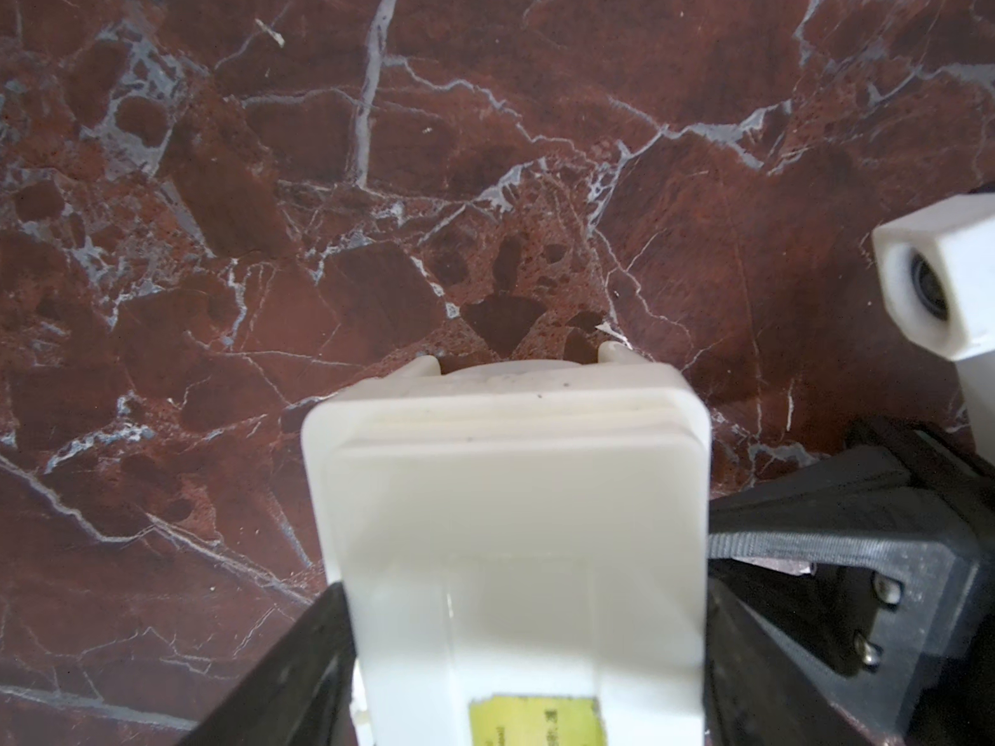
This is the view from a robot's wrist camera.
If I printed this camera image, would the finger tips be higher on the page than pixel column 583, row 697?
yes
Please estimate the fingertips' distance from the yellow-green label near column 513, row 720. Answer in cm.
2 centimetres
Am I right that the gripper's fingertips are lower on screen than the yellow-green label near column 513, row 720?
no
